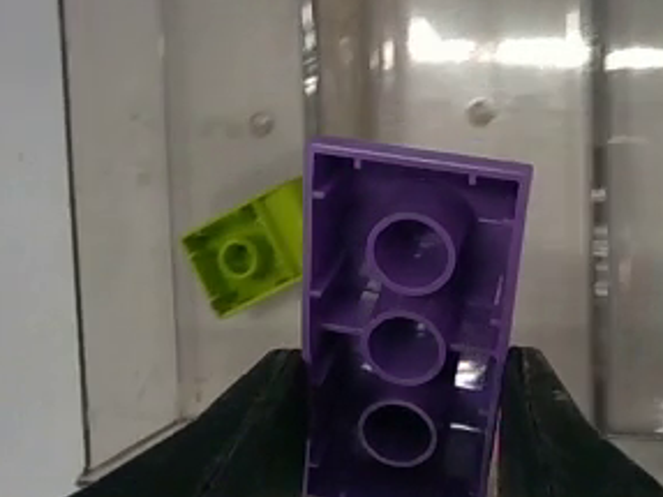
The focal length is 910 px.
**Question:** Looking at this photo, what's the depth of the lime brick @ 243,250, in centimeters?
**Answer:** 31.7 centimeters

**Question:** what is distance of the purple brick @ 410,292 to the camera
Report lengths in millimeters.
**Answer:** 126 millimeters

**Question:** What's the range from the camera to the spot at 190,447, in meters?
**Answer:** 0.102 meters

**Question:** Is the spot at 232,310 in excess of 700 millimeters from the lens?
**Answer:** No

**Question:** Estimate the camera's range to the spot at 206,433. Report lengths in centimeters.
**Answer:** 10.7 centimeters

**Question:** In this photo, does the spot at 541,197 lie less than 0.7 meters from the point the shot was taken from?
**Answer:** Yes

